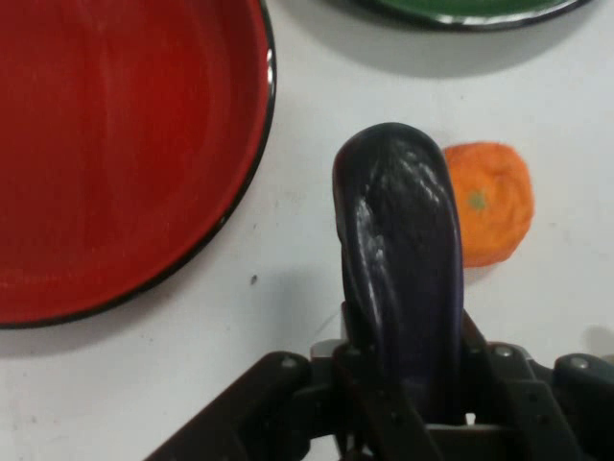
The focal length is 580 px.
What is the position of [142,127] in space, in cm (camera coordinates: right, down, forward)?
(-8.6, -5.3, 30.4)

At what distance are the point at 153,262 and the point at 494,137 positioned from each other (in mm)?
187

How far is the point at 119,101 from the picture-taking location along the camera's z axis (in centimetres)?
30.6

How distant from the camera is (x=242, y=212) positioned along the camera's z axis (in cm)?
30.4

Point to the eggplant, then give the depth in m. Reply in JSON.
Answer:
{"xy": [403, 259], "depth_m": 0.150}

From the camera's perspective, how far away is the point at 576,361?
13.9 cm

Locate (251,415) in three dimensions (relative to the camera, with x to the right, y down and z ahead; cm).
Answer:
(-1.1, 3.6, 11.2)

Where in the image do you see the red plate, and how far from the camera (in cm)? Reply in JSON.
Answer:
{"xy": [114, 153], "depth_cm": 30.2}

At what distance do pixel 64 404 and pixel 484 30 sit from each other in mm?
282

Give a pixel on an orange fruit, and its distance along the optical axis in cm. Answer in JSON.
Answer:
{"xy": [491, 203], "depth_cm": 25.9}

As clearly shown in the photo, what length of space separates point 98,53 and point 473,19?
0.634 feet

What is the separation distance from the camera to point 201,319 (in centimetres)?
29.8

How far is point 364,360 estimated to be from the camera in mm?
130

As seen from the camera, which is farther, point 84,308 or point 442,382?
point 84,308

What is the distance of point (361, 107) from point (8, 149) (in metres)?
0.185

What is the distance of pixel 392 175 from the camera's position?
15.4 cm

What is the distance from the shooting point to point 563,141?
30.9 cm

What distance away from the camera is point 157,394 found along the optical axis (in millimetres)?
293

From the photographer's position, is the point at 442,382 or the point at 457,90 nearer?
the point at 442,382
